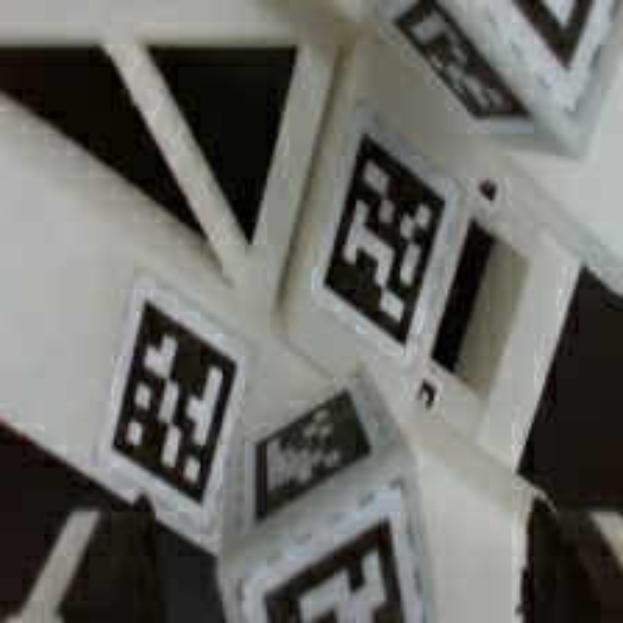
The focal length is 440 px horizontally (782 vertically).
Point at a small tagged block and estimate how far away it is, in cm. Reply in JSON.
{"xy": [324, 515], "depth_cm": 6.7}
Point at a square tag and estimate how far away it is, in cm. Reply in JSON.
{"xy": [179, 376], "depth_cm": 9.2}
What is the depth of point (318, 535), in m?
0.07
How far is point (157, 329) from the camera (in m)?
0.09
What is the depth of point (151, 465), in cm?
9.4
